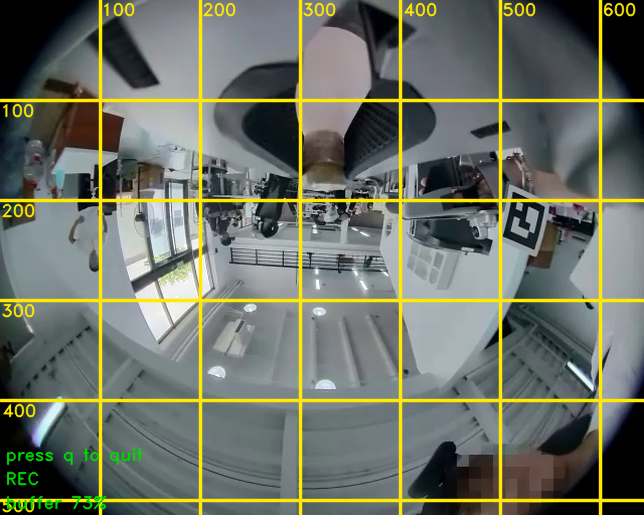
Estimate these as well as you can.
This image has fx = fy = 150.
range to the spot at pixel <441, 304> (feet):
7.1
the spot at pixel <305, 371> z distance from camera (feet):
14.8
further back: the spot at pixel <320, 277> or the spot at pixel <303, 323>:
spot at pixel <320, 277>
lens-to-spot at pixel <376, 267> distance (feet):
25.0
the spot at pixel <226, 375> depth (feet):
11.9
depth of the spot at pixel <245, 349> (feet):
14.2
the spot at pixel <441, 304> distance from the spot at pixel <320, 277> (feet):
20.5
